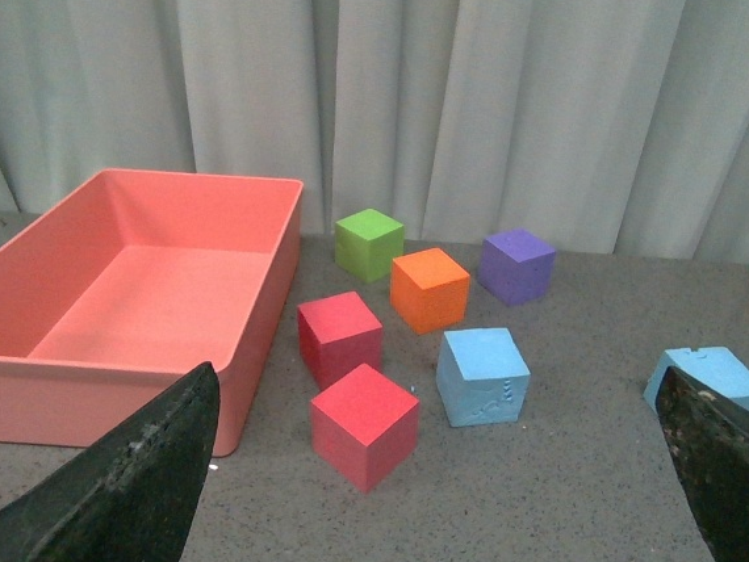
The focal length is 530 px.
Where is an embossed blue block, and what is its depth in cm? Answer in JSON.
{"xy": [481, 370], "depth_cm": 42.7}
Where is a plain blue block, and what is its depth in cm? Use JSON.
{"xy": [711, 365], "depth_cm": 43.7}
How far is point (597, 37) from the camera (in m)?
0.572
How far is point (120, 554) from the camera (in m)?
0.069
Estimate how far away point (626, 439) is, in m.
0.450
